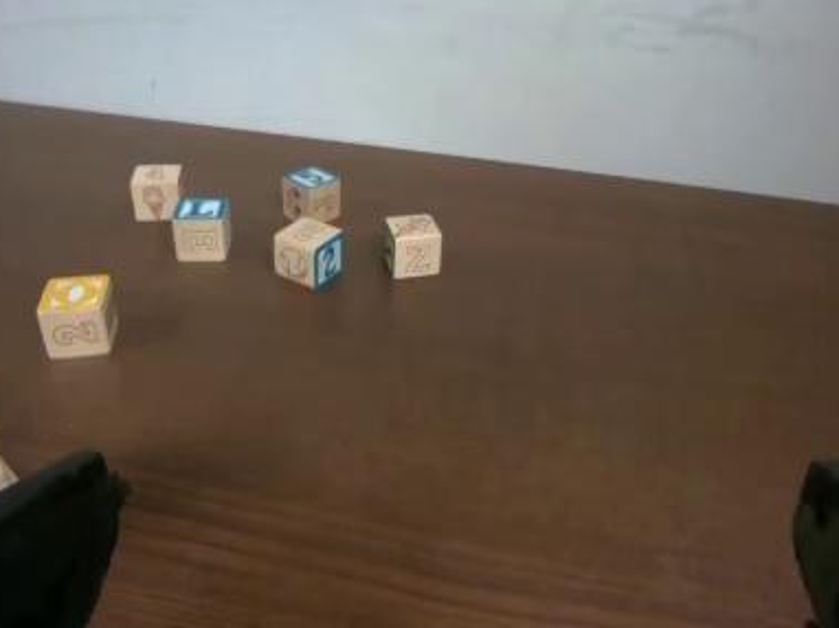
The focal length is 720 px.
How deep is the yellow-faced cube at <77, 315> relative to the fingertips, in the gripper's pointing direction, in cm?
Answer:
Roughly 23.4 cm.
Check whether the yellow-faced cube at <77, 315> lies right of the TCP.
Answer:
No.
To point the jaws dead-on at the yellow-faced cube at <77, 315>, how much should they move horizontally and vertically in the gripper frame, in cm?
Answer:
Left: 19.0 cm, down: 11.6 cm.
